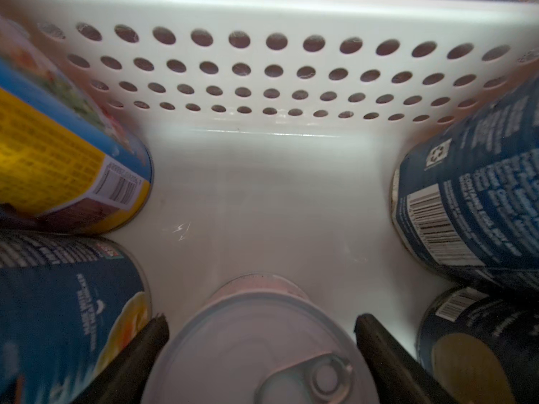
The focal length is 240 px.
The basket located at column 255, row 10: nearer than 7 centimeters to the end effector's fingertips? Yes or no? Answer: No
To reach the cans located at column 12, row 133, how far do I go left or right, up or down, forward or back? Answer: Left: 6.6 centimeters, up: 7.2 centimeters and forward: 0.1 centimeters
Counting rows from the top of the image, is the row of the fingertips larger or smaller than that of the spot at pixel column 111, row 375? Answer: Smaller
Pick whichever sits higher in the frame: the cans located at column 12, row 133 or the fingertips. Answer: The cans located at column 12, row 133
